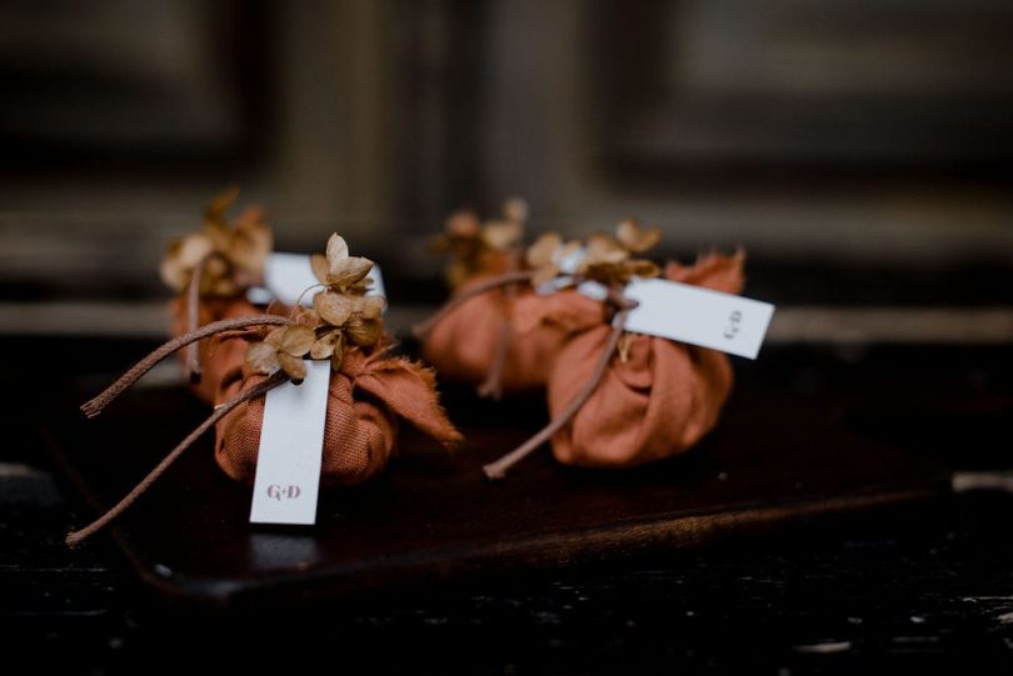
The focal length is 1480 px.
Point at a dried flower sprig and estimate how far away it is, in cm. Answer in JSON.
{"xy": [325, 318], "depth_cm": 42.9}
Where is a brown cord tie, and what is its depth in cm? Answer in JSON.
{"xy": [199, 430], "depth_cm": 42.6}
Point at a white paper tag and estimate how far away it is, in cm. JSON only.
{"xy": [292, 450], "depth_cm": 42.8}
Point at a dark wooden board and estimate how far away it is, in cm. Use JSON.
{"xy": [473, 512], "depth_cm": 44.5}
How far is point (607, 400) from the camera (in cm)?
47.5
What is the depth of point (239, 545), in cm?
41.3
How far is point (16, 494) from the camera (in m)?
0.507
